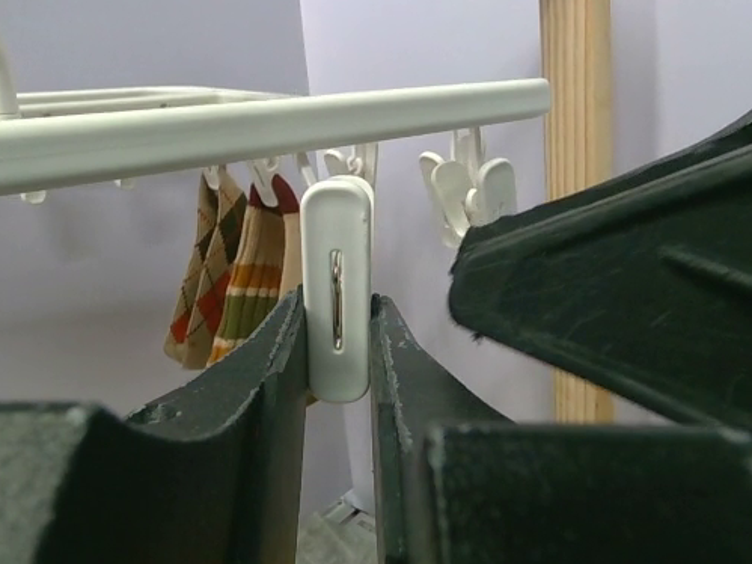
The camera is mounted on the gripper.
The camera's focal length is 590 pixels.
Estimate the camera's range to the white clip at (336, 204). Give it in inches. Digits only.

4.9

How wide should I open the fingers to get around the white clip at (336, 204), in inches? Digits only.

0.6

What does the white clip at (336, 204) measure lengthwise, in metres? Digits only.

0.052

